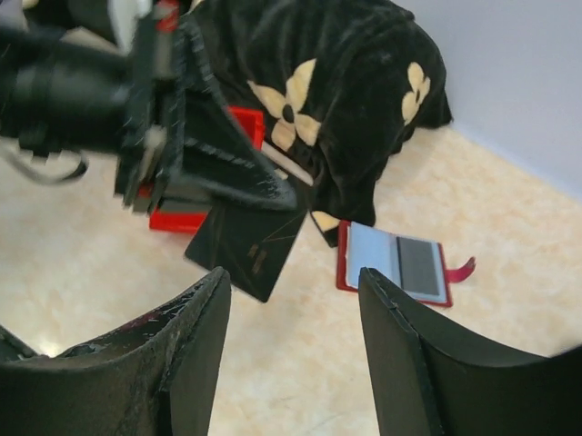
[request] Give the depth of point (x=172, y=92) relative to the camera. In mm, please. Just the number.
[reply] 209
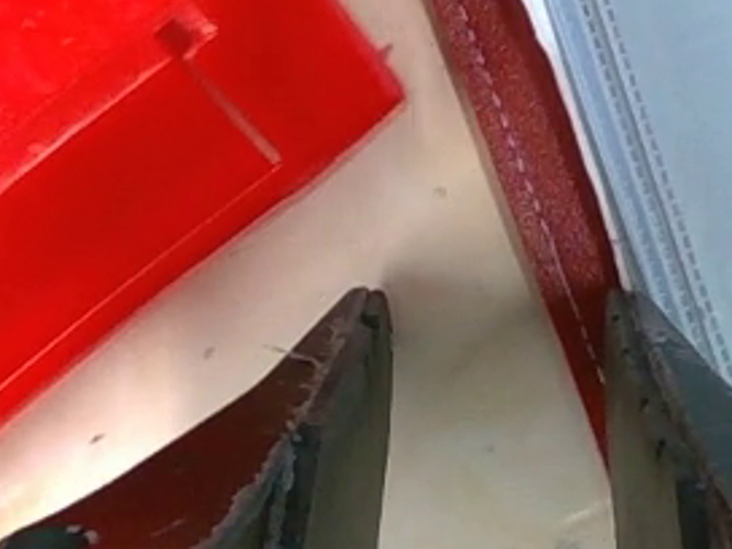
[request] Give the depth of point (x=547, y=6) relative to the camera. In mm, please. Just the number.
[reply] 143
